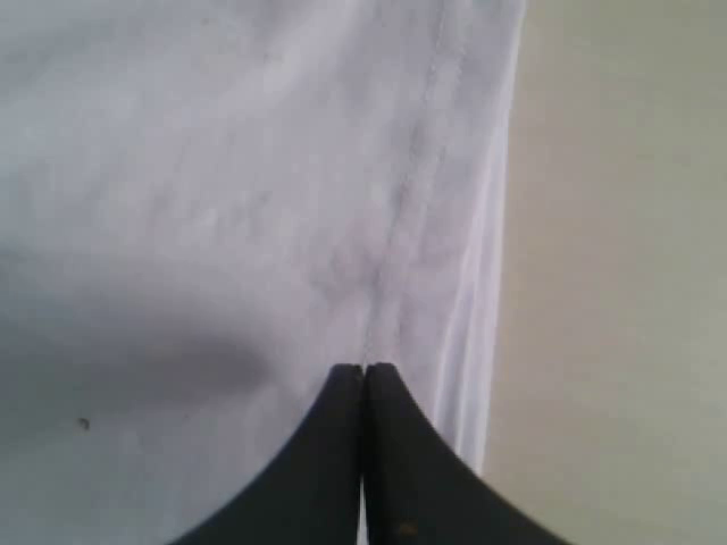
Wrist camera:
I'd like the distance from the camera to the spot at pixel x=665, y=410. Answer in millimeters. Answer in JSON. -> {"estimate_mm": 144}
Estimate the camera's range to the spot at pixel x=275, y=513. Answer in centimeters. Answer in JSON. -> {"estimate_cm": 6.6}
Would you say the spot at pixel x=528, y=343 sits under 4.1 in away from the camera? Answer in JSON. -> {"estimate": false}
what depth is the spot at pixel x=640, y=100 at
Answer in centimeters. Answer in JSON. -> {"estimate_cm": 14.6}
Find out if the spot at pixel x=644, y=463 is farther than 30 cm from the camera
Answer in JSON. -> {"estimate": false}
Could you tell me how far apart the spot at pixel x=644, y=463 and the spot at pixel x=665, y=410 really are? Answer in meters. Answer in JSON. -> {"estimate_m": 0.015}
